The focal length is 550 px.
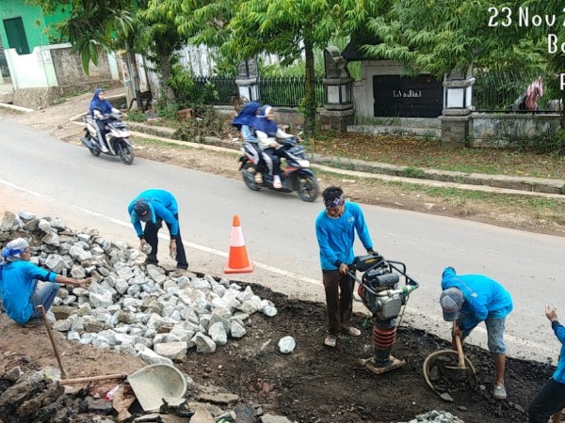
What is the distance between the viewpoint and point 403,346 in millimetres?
5394

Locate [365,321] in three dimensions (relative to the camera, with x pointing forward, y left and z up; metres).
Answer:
(5.79, -0.88, -1.16)

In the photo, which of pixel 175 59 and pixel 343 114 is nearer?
pixel 343 114

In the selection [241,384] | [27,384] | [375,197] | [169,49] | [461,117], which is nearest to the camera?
[27,384]

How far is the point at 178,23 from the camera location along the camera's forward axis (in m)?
14.8

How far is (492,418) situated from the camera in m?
4.37

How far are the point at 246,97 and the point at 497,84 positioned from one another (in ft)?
23.7

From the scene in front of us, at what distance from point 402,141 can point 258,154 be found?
4.51 m

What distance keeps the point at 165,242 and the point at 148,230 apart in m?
1.37

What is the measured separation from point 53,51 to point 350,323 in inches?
828

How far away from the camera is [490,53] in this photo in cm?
1043

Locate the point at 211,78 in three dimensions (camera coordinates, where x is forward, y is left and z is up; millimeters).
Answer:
(17765, 2274, 4272)

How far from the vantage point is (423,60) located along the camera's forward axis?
34.9ft

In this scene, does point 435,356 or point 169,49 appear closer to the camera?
point 435,356

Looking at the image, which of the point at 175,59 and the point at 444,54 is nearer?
the point at 444,54

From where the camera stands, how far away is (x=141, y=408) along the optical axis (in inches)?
171

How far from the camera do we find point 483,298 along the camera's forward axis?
14.4ft

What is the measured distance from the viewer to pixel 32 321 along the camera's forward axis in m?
5.71

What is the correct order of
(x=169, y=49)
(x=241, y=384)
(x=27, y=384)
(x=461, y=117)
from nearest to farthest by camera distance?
(x=27, y=384), (x=241, y=384), (x=461, y=117), (x=169, y=49)

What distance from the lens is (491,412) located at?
4.45 meters

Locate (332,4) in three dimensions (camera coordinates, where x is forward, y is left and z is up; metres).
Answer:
(11.56, -1.06, 4.36)

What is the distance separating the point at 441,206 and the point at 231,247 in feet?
13.3

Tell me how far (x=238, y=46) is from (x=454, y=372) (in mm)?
9911
